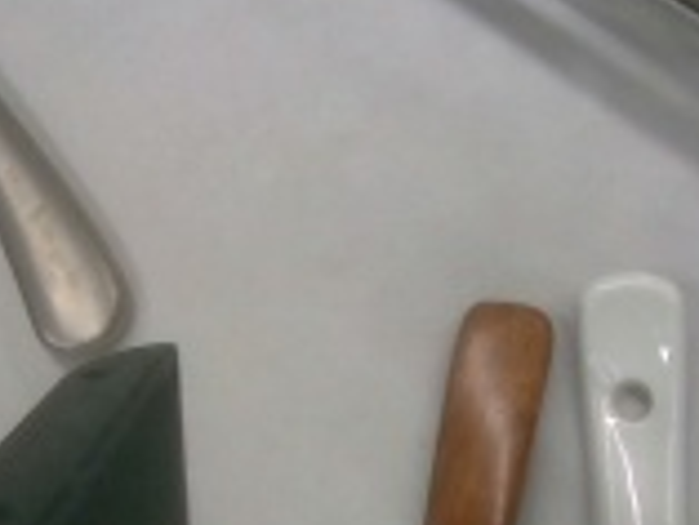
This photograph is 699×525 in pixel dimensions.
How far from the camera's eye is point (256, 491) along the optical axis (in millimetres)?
167

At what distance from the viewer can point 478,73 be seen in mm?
184

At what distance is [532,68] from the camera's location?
18.2 cm

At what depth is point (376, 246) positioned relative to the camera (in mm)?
177

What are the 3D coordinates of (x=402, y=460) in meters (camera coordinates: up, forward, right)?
(-0.034, 0.164, 0.009)

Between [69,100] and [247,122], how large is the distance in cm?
3.8

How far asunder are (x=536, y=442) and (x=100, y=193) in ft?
0.317

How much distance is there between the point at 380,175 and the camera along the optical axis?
0.594 feet

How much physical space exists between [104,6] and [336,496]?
112 millimetres

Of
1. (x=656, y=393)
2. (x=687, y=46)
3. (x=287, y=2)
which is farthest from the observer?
(x=287, y=2)

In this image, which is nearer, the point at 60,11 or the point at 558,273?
the point at 558,273

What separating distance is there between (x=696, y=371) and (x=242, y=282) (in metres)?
0.082

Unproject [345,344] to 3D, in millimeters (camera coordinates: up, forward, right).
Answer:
(-15, 172, -1)

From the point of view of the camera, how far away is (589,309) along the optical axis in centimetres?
16.1

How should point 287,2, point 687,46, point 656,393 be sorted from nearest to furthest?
point 656,393
point 687,46
point 287,2

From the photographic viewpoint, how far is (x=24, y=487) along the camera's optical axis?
0.073 metres

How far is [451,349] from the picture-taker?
168mm

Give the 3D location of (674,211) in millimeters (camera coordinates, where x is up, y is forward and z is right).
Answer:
(9, 167, 57)

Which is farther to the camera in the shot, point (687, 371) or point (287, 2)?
point (287, 2)

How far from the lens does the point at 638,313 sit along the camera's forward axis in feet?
0.521

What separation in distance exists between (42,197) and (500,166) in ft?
0.292
